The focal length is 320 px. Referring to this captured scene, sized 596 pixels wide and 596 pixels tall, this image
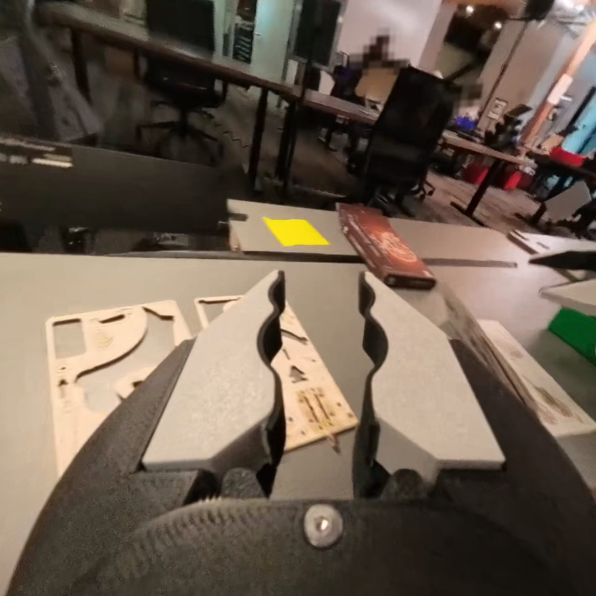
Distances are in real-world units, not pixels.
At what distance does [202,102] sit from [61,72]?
91.7 cm

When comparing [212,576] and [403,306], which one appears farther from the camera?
[403,306]

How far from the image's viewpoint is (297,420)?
0.236 metres

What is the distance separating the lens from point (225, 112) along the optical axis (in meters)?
4.388

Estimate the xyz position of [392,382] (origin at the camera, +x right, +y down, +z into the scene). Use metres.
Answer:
(0.024, 0.021, 0.078)

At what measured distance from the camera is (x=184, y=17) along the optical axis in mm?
2462

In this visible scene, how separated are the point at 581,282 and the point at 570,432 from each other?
0.208 metres

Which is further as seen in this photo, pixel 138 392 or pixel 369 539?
pixel 138 392

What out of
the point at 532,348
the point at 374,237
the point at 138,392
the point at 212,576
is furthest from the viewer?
the point at 374,237

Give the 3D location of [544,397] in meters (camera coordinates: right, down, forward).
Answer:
(0.269, 0.108, 0.320)

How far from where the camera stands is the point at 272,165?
10.029 ft

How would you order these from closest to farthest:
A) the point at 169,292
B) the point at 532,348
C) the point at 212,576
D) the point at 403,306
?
the point at 212,576 < the point at 403,306 < the point at 169,292 < the point at 532,348

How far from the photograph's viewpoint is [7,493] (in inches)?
6.77

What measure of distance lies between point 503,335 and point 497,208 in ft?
15.317

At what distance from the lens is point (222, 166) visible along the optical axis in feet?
8.752

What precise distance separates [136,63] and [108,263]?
9.000ft

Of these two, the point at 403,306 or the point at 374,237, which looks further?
the point at 374,237

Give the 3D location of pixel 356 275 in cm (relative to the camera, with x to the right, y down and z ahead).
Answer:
(8.1, -3.0, 43.0)

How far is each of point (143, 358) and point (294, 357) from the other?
0.119 meters

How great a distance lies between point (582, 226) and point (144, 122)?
16.290 ft

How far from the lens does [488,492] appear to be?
2.13 inches

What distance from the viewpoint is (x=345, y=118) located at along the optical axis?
2.327 meters

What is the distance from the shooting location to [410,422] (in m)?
0.068
